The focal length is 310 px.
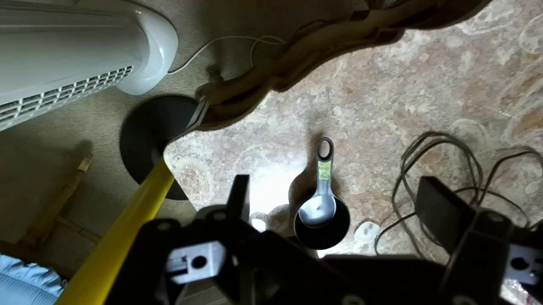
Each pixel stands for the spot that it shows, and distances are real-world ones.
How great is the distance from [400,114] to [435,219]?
1.011 feet

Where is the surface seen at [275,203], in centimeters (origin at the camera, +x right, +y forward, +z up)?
(0.3, 46.2, -7.4)

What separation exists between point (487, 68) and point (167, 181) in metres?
0.693

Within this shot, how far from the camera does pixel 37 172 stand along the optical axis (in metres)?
1.001

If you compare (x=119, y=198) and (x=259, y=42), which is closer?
(x=259, y=42)

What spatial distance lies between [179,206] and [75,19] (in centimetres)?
69.8

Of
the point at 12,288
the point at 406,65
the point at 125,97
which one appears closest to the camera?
the point at 406,65

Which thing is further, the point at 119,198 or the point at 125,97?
the point at 119,198

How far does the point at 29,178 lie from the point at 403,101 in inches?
44.90

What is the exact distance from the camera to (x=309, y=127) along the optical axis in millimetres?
418

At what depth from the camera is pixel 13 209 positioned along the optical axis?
3.431ft

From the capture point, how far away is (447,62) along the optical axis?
0.398 m

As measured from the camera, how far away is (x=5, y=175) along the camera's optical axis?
0.997 m

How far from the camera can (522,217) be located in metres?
0.498

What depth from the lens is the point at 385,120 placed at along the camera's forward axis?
42.2 centimetres

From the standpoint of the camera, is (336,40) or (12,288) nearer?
(336,40)

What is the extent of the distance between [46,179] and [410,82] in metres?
1.113

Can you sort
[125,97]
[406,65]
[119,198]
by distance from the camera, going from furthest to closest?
[119,198] > [125,97] > [406,65]

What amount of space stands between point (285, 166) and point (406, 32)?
0.229m

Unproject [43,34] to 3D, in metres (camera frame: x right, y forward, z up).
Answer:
(-0.317, 0.427, 0.164)

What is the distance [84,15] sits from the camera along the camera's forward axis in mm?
556

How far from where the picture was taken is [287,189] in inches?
17.87

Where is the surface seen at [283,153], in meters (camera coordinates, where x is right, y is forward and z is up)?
(0.014, 0.431, 0.000)
